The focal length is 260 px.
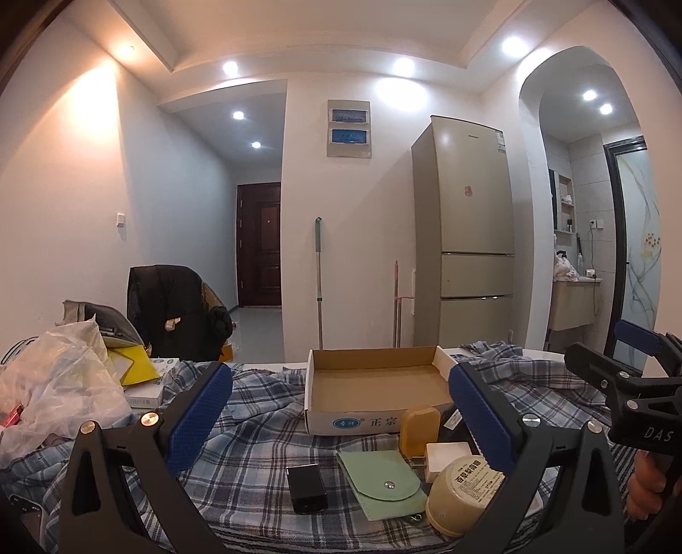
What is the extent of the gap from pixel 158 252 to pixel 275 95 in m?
1.827

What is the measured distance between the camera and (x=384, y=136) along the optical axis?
1696 millimetres

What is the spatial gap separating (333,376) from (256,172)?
14.922ft

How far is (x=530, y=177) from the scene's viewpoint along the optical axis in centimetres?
135.3

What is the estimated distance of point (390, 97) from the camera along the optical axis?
5.422ft

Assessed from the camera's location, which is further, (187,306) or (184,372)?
(187,306)

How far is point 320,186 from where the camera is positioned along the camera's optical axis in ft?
5.662

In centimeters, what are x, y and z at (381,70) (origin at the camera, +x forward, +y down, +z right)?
(157.4, -177.3, 33.1)

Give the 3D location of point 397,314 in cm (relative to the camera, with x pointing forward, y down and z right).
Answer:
(160.4, 16.8, 35.4)

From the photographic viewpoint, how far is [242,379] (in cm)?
37.8

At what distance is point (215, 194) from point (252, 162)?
97.2 cm

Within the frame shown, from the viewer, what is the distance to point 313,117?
5.417 feet

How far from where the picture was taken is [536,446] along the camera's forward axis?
0.153 ft

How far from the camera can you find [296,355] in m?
1.853

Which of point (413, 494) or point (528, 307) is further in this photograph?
point (528, 307)

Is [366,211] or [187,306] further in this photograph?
[366,211]

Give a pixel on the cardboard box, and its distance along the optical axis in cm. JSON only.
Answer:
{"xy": [374, 383], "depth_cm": 41.1}

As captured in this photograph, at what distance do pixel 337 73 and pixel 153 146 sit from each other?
173.4 centimetres

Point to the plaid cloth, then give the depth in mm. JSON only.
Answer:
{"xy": [255, 447], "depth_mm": 252}
